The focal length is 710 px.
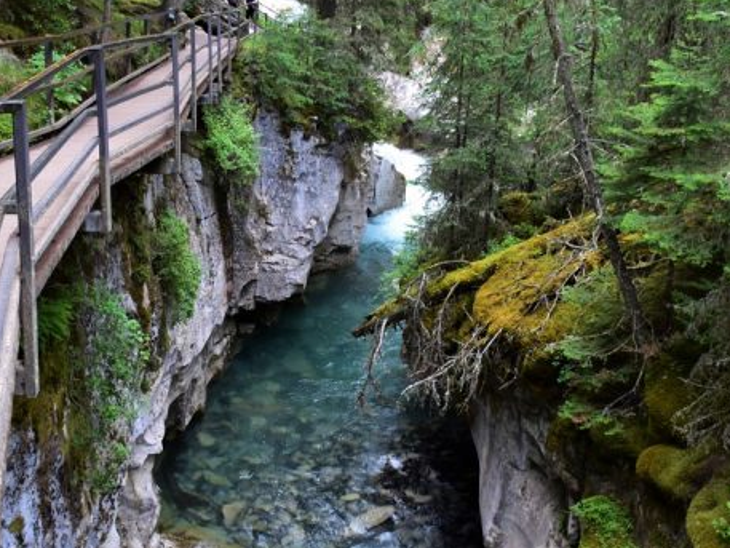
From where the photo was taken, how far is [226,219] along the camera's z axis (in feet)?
52.1

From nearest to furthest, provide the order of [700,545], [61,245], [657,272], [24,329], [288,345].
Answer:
[24,329] < [61,245] < [700,545] < [657,272] < [288,345]

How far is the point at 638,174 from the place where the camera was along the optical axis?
8078mm

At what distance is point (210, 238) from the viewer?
14.3m

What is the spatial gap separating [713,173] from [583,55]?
28.0 ft

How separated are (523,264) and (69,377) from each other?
6.93 meters

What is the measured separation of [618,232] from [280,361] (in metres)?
9.53

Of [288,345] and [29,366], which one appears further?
[288,345]

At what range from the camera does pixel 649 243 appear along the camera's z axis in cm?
849

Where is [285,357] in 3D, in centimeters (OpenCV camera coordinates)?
(-203, 207, 1765)

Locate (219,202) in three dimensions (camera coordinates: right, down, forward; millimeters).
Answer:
(-3231, -1590, 15415)

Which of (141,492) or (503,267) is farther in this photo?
(503,267)

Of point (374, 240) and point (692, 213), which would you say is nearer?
point (692, 213)

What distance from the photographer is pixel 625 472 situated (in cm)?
822

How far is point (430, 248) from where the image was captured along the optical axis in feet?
51.1

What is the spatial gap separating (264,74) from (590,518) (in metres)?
12.3

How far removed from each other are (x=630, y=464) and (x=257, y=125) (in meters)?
11.7

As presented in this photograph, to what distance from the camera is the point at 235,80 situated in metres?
16.2

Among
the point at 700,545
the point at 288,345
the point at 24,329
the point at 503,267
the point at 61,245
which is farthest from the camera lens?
the point at 288,345

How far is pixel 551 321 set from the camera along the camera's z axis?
971cm

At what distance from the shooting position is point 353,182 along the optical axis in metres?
21.2

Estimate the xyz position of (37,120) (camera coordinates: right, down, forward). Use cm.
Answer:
(-523, -245, 1079)

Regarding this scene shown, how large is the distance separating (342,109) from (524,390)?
35.6 feet
